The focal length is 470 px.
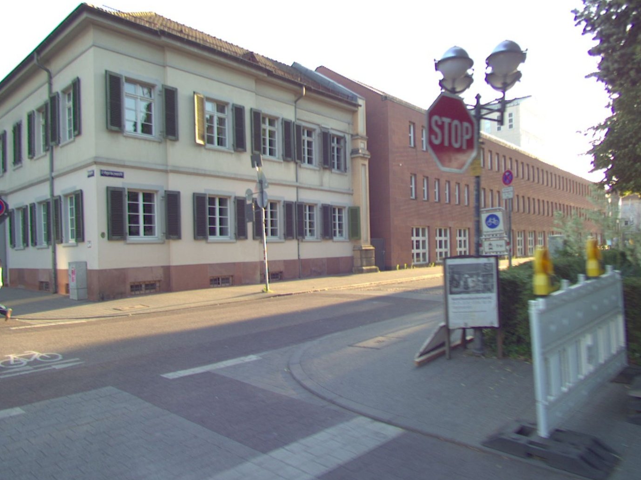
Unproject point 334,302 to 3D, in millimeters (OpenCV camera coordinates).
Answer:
(347, 1585, 12045)

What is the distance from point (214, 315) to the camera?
10102 millimetres

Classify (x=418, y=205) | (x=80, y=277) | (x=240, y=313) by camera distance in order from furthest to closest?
1. (x=418, y=205)
2. (x=80, y=277)
3. (x=240, y=313)

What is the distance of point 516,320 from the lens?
6098 mm

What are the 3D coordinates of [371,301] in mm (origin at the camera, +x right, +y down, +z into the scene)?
(1336, 1574, 12304)

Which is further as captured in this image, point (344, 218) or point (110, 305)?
point (344, 218)

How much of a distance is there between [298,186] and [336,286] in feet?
17.1

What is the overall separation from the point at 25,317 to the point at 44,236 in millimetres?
7326

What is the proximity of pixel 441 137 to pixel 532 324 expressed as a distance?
257cm

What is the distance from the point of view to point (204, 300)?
1376 cm

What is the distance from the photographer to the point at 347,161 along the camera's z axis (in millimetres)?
23675

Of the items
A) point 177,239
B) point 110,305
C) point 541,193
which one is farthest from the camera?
point 541,193

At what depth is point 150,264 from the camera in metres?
15.2

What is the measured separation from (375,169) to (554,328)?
836 inches

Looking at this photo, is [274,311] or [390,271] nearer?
[274,311]

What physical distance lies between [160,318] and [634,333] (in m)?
8.79

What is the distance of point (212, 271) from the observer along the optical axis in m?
16.8

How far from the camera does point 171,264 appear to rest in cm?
1567

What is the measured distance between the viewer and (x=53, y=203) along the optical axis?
1610 centimetres

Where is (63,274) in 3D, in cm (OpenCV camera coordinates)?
(-877, 116, 1563)

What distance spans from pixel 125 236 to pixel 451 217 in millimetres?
22513

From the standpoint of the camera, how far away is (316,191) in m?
21.8

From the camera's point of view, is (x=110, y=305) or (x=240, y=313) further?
(x=110, y=305)
